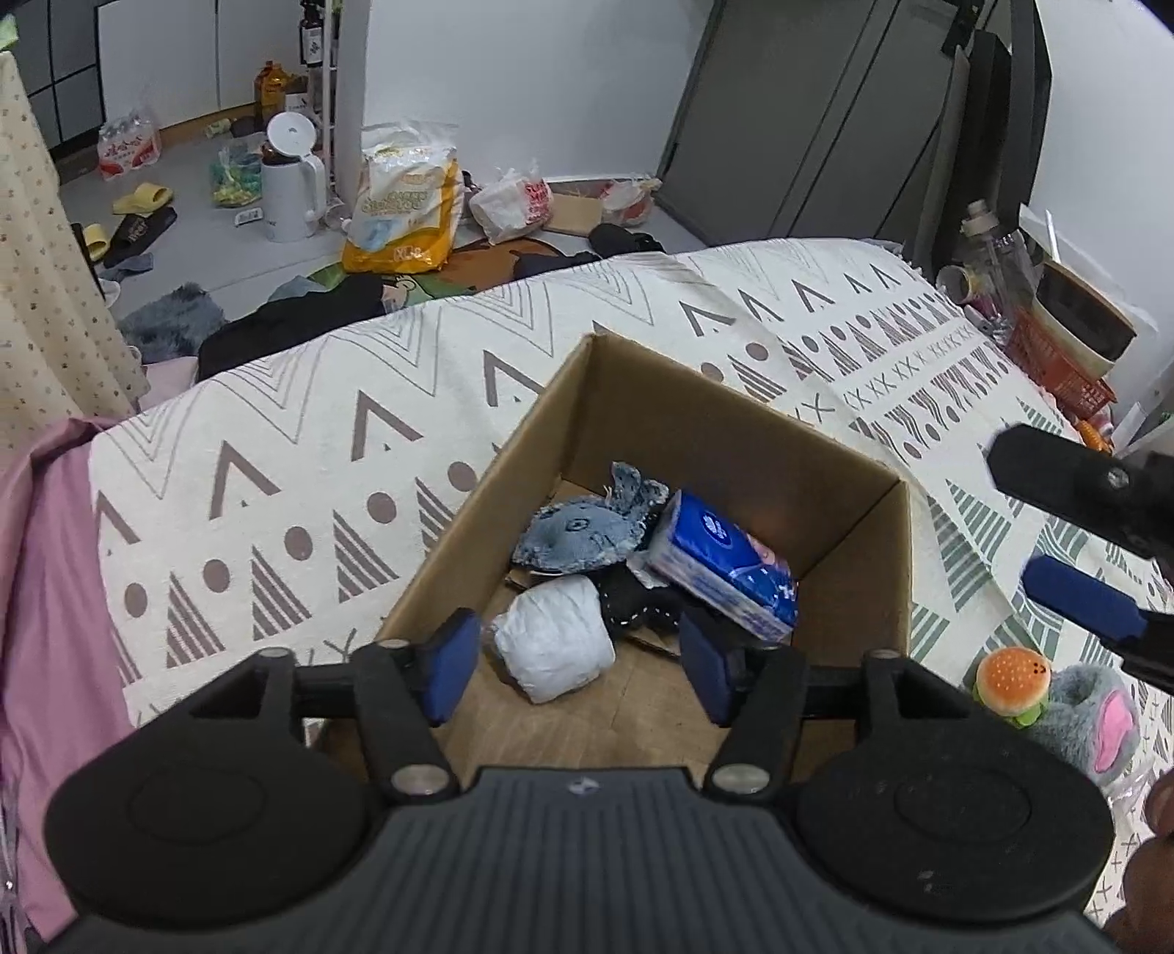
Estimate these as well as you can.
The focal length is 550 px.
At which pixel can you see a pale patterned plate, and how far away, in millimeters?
I'd need a view that shows the pale patterned plate, and this one doesn't.
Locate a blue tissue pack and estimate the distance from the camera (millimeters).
(723, 563), 223 mm
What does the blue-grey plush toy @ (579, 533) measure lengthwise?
In the real world, the longest dimension of the blue-grey plush toy @ (579, 533) is about 70 mm.
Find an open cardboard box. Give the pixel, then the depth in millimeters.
(742, 448), 229 mm
